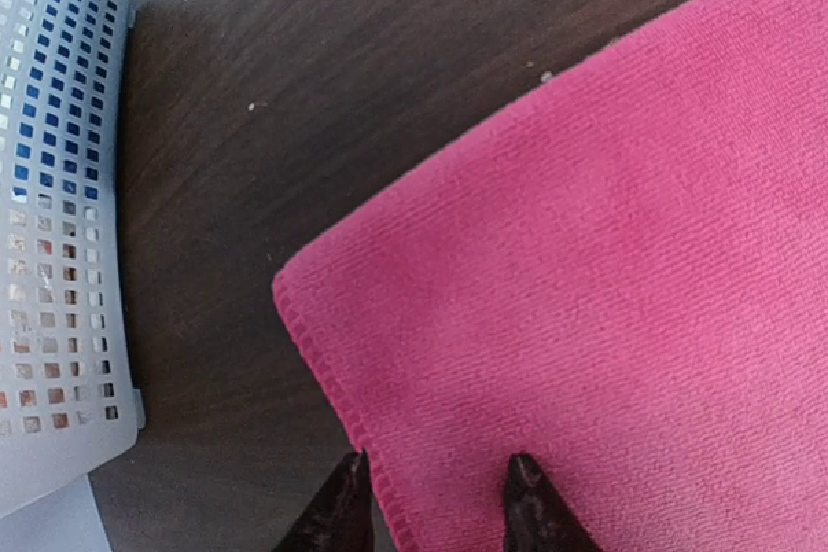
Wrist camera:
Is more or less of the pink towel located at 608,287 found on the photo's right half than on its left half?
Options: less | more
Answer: more
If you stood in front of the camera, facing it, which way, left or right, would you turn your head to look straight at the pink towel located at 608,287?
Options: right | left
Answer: left
